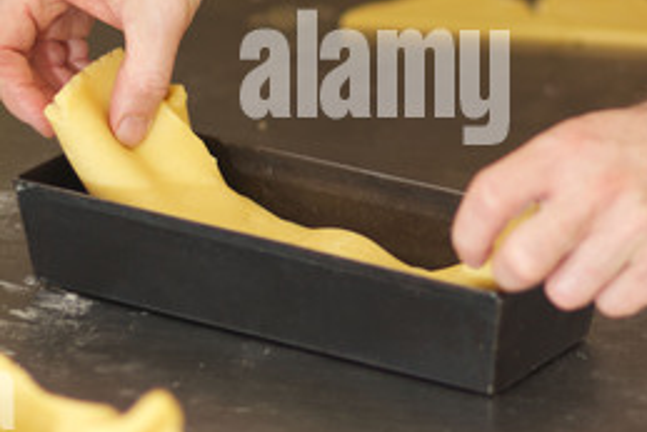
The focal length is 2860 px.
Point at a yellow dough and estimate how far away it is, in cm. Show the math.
Position in the image: (188, 176)
Opposite edges: (48, 111), (493, 285)
Apparent span = √((493 - 48)² + (285 - 111)²) = 478 px
Actual span ≈ 21.1 cm
Depth = focal length · actual span / apparent span = 2860 · 21.1 / 478 = 126.2 cm
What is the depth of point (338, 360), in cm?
120.1
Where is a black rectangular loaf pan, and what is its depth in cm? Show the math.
Position in the image: (301, 275)
Opposite edges: (21, 211), (585, 330)
Apparent span = √((585 - 21)² + (330 - 211)²) = 576 px
Actual span ≈ 24.3 cm
Depth = focal length · actual span / apparent span = 2860 · 24.3 / 576 = 120.7 cm
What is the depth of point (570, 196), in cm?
112.3
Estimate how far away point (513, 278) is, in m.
1.127
